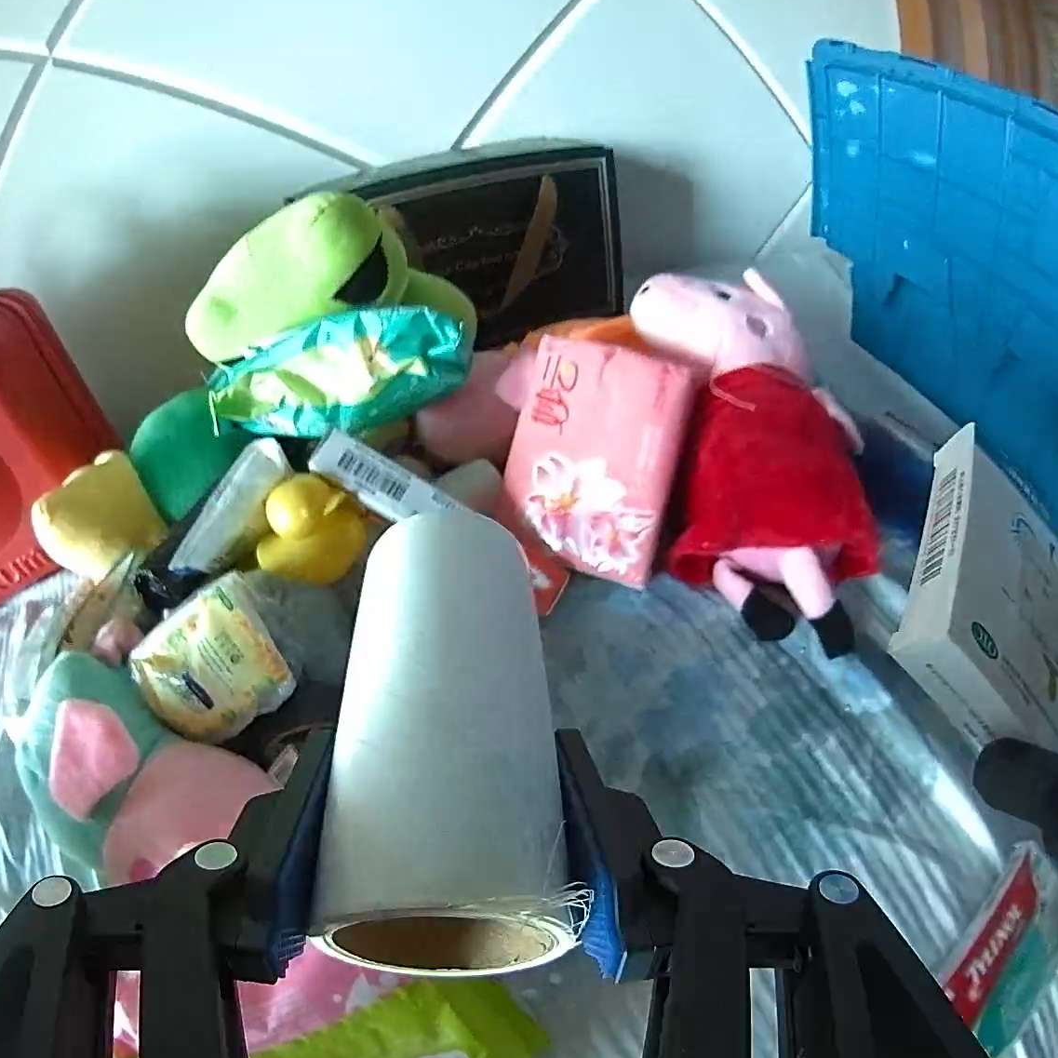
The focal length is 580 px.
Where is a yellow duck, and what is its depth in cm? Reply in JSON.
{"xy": [314, 541], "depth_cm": 26.4}
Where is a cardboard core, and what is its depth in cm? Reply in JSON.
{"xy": [422, 944], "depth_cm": 9.6}
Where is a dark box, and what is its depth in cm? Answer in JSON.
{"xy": [531, 208], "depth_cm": 39.7}
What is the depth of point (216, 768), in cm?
21.6
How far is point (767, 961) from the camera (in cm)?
6.0
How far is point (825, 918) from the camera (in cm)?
5.6
